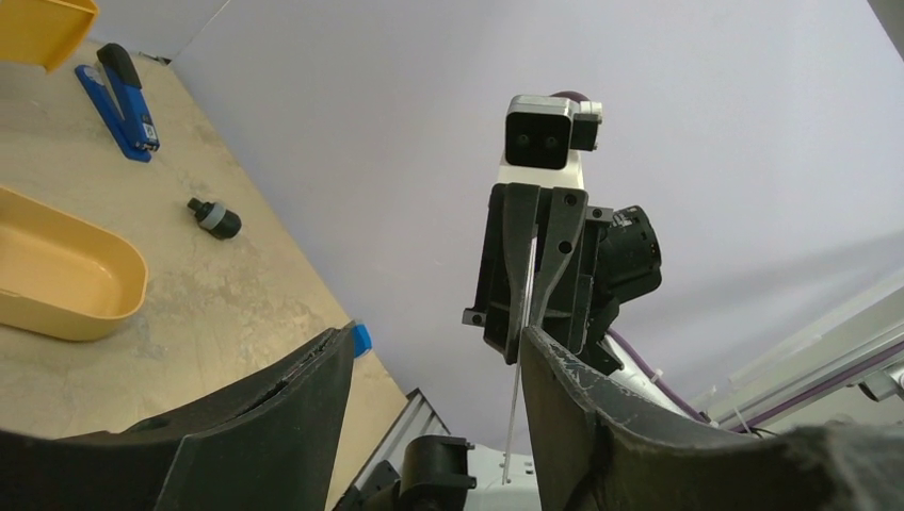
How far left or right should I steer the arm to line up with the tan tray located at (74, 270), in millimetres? 347 mm left
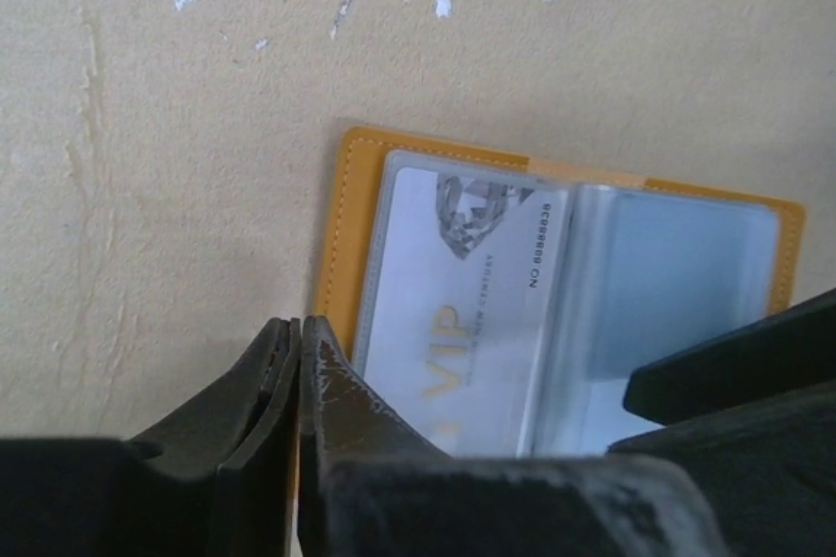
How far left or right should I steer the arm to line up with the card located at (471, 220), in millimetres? 46 mm right
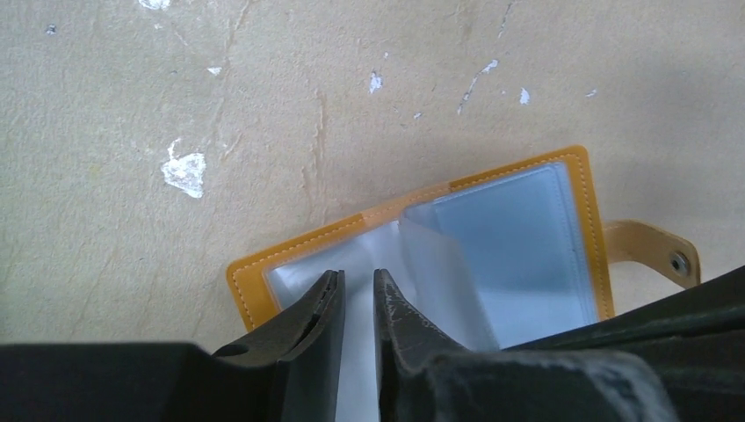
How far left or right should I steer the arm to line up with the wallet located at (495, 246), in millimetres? 60 mm right
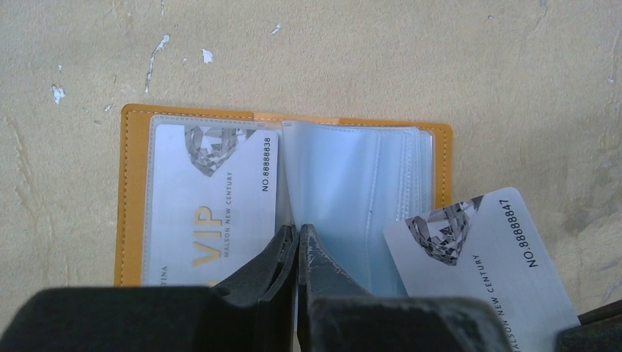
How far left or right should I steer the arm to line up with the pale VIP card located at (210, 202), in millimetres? 41 mm left
